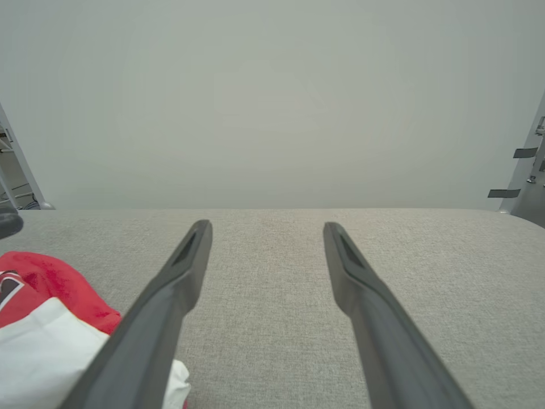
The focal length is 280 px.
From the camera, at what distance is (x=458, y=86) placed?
20.90 inches

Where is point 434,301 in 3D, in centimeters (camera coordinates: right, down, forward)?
(14.9, 9.0, 26.2)

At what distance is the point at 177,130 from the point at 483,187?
69.0 centimetres

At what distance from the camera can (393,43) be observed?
502 millimetres

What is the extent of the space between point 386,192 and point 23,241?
678 millimetres

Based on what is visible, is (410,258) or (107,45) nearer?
(410,258)

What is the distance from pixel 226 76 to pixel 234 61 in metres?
0.033

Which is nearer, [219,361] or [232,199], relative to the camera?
[219,361]

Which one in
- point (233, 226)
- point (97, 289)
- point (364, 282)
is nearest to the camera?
point (364, 282)

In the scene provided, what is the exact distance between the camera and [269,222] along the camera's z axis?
15.92 inches

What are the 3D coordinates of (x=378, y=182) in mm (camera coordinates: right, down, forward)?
(238, -51, 638)

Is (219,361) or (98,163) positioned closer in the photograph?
(219,361)

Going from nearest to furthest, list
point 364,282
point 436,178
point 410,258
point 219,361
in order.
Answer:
point 364,282
point 219,361
point 410,258
point 436,178

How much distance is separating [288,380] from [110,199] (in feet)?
2.299

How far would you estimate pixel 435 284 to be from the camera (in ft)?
0.925

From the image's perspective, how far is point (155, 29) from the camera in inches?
20.24

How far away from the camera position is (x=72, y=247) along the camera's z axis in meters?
0.345

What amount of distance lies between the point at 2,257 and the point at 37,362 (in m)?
0.195

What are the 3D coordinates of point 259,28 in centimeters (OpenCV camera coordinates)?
(-2.5, -32.3, 50.3)

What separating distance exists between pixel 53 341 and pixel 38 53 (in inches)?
26.35

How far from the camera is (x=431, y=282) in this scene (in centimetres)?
28.5

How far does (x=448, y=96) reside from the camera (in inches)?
21.31

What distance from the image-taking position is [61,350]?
0.510ft
